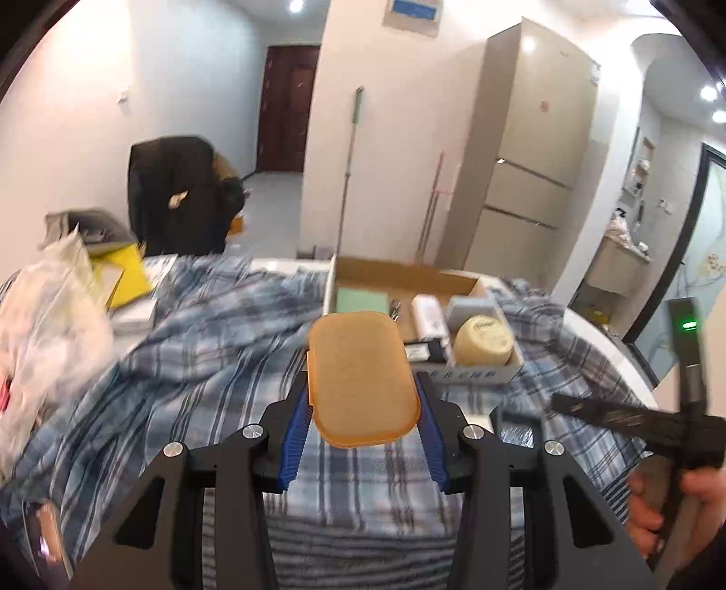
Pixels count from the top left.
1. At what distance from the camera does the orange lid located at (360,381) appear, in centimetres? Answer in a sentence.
The estimated depth of the orange lid located at (360,381) from the camera is 10.5 cm.
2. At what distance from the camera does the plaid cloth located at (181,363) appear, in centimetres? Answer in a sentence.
The estimated depth of the plaid cloth located at (181,363) from the camera is 23.9 cm.
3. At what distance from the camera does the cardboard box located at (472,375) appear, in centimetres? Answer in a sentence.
The estimated depth of the cardboard box located at (472,375) from the camera is 29.3 cm.
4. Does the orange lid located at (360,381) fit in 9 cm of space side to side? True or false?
true
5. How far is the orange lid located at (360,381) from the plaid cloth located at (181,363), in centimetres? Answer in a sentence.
The orange lid located at (360,381) and the plaid cloth located at (181,363) sit about 23.1 cm from each other.
